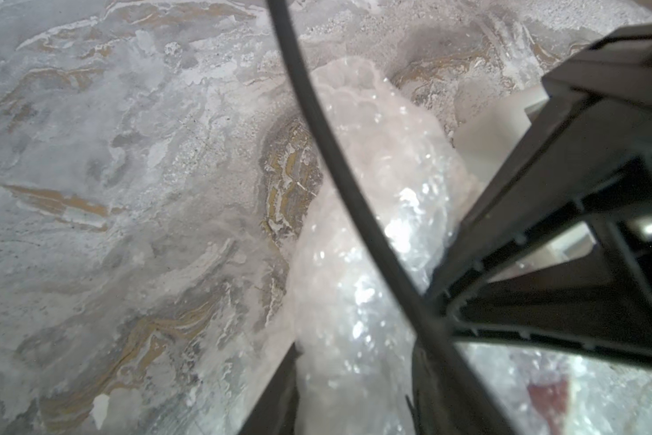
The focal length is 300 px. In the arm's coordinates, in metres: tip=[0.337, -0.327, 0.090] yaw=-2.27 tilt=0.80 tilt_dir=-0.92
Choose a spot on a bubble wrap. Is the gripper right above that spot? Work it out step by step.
Bubble wrap: pixel (346, 411)
Spot straight below the gripper: (362, 347)
Offset right in the picture: about -0.007 m
Offset up in the picture: about -0.013 m
Picture right, in the arm's axes = (cos(yaw), sin(yaw)) = (cos(-2.27), sin(-2.27)) = (-0.644, -0.765)
Picture up, in the arm's axes = (-sin(yaw), cos(yaw)) = (0.765, -0.644)
Move = offset right * picture right + offset up * picture up = -0.007 * (-0.644, -0.765) + (-0.013) * (0.765, -0.644) = (-0.005, 0.014) m
Goal = tip + move = (0.337, -0.327) + (-0.005, 0.014) = (0.332, -0.313) m
Distance to move = sqrt((-0.005)^2 + 0.014^2) = 0.015 m
Lined up (within 0.02 m)? 0.015 < 0.02, so yes
